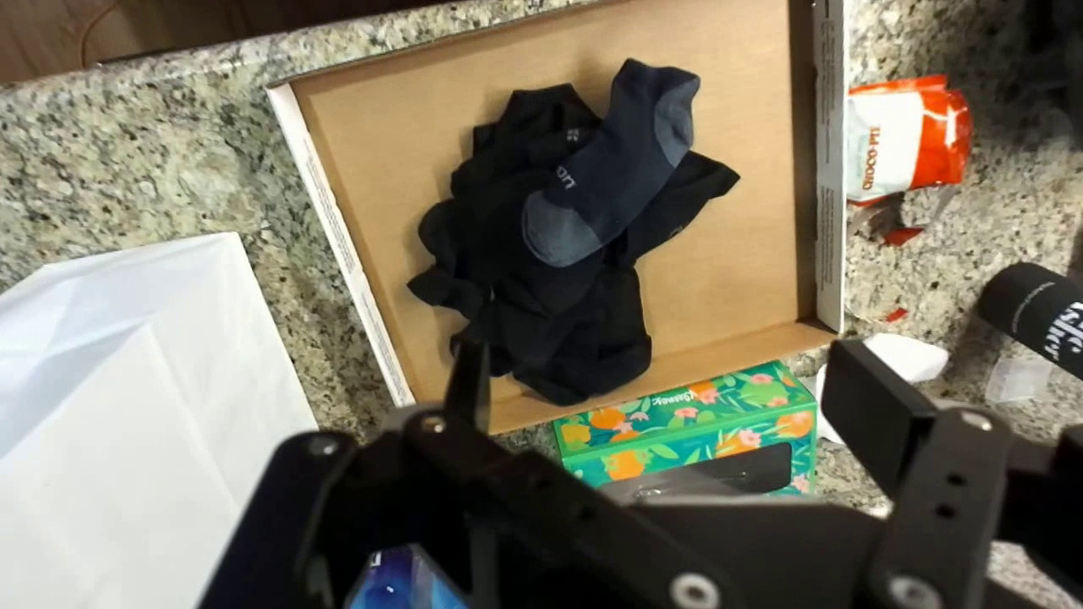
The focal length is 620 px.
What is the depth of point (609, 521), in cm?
8.4
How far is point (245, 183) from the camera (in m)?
0.473
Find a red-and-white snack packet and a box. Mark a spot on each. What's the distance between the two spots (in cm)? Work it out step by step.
Red-and-white snack packet: at (911, 125), depth ≈ 48.3 cm
Box: at (742, 413), depth ≈ 53.7 cm
Offset across the image ≈ 26.0 cm
Depth offset = 53.7 − 48.3 = 5.4 cm
Straight-line distance = √(offset across the image² + depth offset²) = √(26.0² + 5.4²) = 26.6 cm
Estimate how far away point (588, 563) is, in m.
0.075
